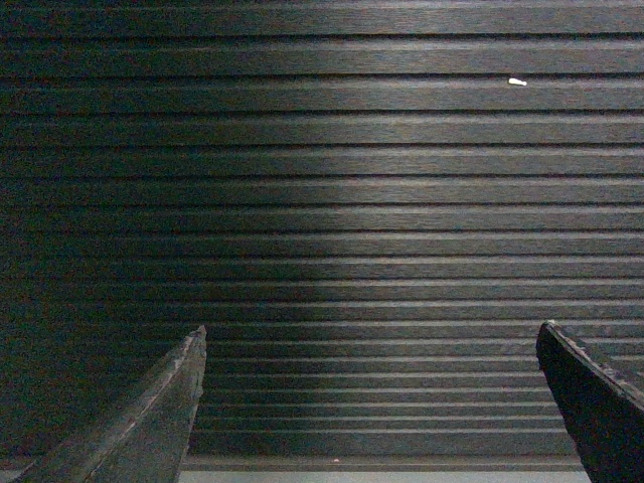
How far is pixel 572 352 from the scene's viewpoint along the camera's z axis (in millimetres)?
86

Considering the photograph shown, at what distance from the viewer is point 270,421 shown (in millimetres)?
429

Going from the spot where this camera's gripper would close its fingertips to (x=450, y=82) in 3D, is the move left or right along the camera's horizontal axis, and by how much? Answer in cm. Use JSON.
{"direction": "right", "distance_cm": 6.8}

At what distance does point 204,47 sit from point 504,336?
1.096 ft

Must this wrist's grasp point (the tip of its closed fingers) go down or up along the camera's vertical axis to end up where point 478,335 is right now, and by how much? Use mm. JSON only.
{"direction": "down", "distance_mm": 56}

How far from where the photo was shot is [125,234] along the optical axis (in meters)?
0.315

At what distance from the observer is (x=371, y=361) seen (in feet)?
1.259

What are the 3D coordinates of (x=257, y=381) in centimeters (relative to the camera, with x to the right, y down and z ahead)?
(-7.2, 13.0, 39.6)

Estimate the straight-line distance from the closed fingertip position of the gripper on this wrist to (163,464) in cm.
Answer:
5.1

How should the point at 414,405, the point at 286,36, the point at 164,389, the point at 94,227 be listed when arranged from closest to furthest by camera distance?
the point at 164,389
the point at 286,36
the point at 94,227
the point at 414,405

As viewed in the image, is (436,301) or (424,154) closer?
(424,154)

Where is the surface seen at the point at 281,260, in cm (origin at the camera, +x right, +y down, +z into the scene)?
(-4.0, 0.9, 32.8)

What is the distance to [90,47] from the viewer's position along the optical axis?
251 millimetres

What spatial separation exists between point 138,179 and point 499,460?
0.466 m

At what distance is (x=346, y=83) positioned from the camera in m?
0.260

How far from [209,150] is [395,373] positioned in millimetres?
265

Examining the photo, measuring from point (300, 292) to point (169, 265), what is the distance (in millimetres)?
109

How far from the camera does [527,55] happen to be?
0.828 feet

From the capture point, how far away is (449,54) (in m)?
0.251

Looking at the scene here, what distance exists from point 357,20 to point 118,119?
169 mm

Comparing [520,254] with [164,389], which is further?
[520,254]

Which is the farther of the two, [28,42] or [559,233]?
[559,233]

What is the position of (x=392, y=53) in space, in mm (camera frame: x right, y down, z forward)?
(39, -122, 251)

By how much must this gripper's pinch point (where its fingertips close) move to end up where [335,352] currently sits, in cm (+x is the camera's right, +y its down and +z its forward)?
(-0.4, 7.4, 27.6)

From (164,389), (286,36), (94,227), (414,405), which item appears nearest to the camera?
(164,389)

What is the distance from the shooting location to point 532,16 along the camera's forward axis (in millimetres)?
241

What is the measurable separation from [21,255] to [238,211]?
0.184 m
